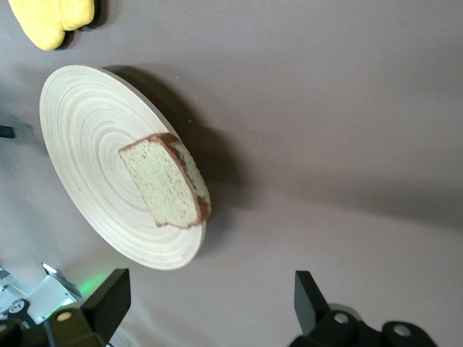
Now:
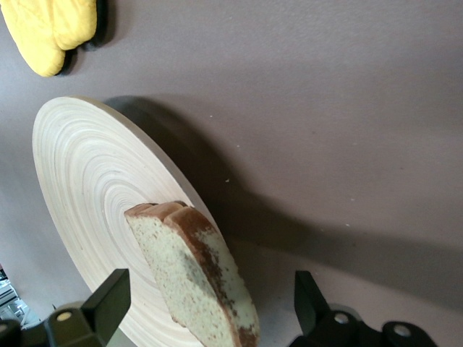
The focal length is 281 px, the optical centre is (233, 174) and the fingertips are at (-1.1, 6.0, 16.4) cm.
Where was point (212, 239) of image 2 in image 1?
[180, 147]
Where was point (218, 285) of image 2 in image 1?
[184, 171]
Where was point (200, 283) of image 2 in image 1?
[174, 174]
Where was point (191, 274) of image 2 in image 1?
[169, 171]
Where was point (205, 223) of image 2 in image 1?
[176, 138]
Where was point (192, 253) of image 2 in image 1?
[169, 154]
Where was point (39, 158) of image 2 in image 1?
[44, 116]
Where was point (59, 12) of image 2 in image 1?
[66, 4]
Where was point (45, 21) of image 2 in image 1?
[54, 9]
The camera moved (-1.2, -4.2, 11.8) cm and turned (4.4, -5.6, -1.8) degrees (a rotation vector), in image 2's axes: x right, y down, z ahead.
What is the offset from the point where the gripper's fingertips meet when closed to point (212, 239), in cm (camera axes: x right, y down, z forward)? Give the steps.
Same point in image 1: (180, 147)
Lens distortion: small
With the camera's turn undone = (180, 147) rotated by (-4.4, 5.6, 1.8) degrees = (209, 168)
Shift in y = 168 - 239 = -71 px
Pixels from centre = 168 - 174 = -6 px
Depth = (focal length · move down - pixels from centre · move ahead) / shift = (281 · (-4.2) - (-6) · 11.8) / (-71) = (-1180.2 - (-70.8)) / (-71) = -1109.4 / (-71) = 15.6 cm
Right of the camera = (x - centre x) · depth / focal length = (212 - 233) · 15.6 / 281 = -1.2 cm
Down from the camera = (y - centre y) · depth / focal length = (239 - 174) · 15.6 / 281 = 3.6 cm
Offset = (right, down, depth) - fingertips = (-1.2, 3.6, 15.6) - (-1.1, 6.0, 16.4) = (-0.1, -2.4, -0.8) cm
Between the fingers? no
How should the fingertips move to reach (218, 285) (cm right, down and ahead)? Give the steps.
Same point in image 1: (184, 171)
Lens distortion: small
With the camera's turn undone = (184, 171) rotated by (-4.4, 5.6, 1.8) degrees = (212, 191)
Shift in y = 191 - 285 = -94 px
Pixels from centre = 191 - 174 = 17 px
Depth = (focal length · move down - pixels from centre · move ahead) / shift = (281 · (-4.2) - 17 · 11.8) / (-94) = (-1180.2 - 200.6) / (-94) = -1380.8 / (-94) = 14.7 cm
Right of the camera = (x - centre x) · depth / focal length = (218 - 233) · 14.7 / 281 = -0.8 cm
Down from the camera = (y - centre y) · depth / focal length = (285 - 174) · 14.7 / 281 = 5.8 cm
Offset = (right, down, depth) - fingertips = (-0.8, 5.8, 14.7) - (-1.1, 6.0, 16.4) = (0.3, -0.2, -1.7) cm
Between the fingers? yes
